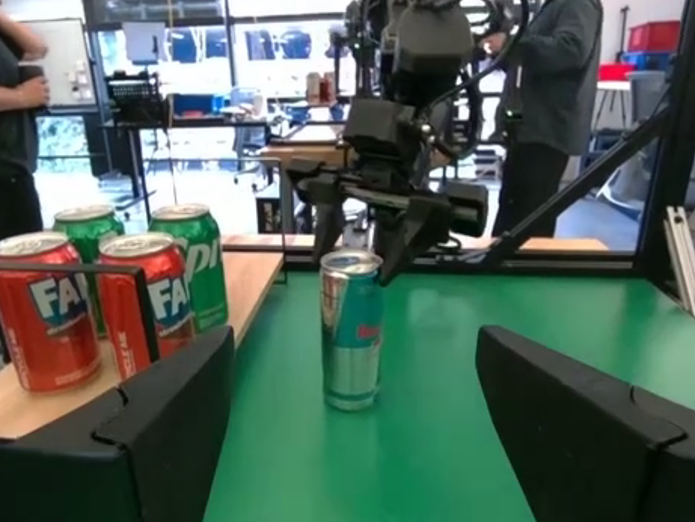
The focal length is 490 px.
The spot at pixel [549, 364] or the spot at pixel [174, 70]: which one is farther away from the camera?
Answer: spot at pixel [174, 70]
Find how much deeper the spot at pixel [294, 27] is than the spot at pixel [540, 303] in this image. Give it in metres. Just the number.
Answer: 2.96
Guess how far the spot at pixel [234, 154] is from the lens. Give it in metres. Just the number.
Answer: 3.60
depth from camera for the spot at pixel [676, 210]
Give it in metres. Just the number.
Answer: 0.69
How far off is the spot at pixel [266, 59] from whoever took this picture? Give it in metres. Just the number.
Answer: 3.65
